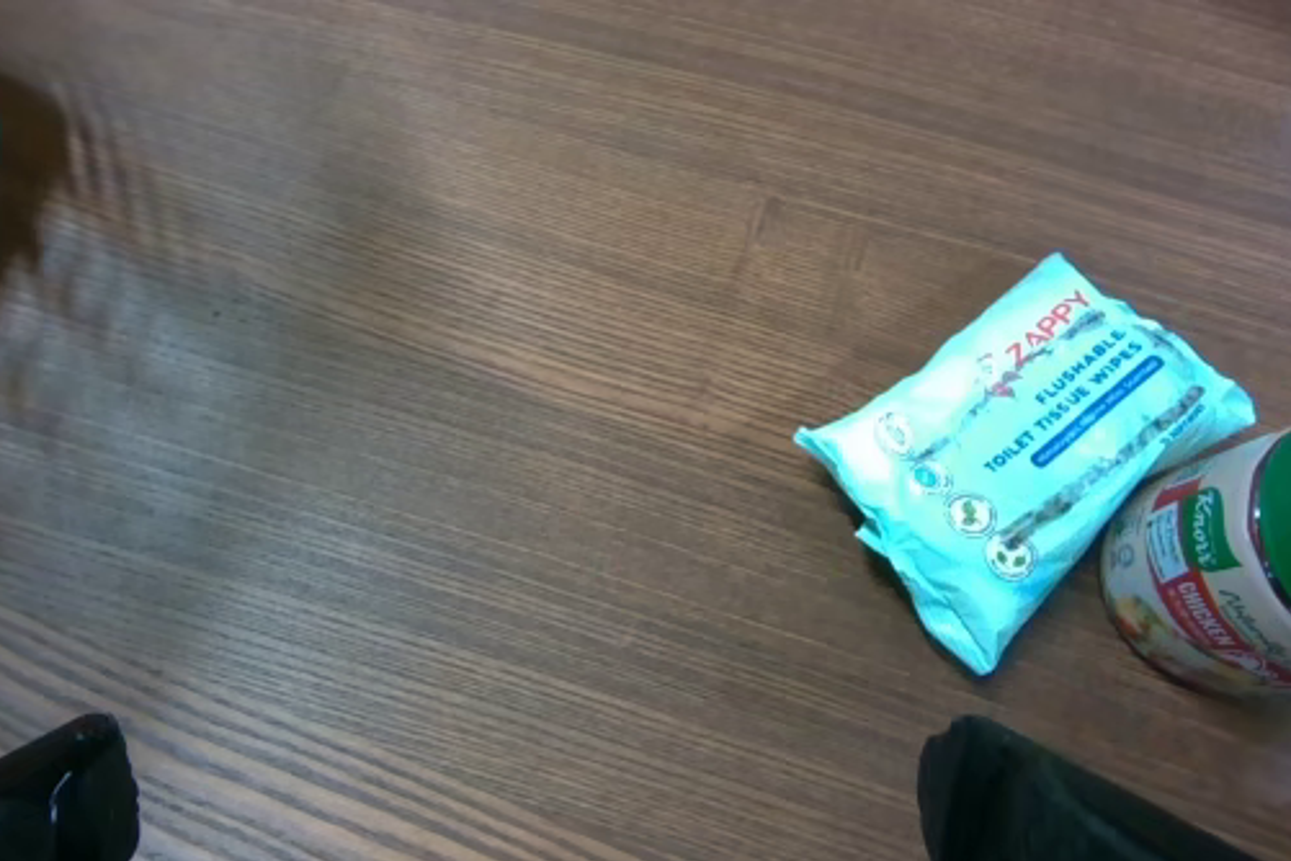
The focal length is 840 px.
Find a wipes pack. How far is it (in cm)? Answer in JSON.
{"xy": [988, 462], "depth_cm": 24.3}
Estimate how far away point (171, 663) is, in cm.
25.1
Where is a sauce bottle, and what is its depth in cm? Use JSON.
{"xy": [1235, 542], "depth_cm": 20.5}
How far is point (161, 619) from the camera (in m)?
0.26
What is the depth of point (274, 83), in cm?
31.6
